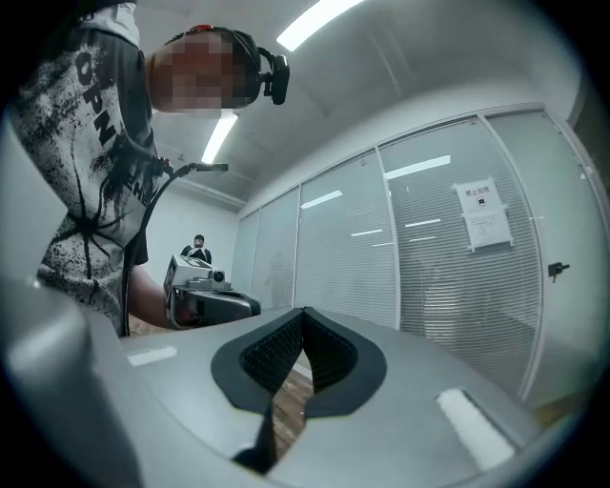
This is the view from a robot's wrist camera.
Q1. Out of pixel (215,185) and pixel (337,279), which one is the farther away?
A1. pixel (215,185)

Q2. Which has the larger depth value, pixel (246,185) or pixel (348,257)?
A2. pixel (246,185)

Q3. Camera-to-pixel (412,121) range, in centimetres?
A3. 102

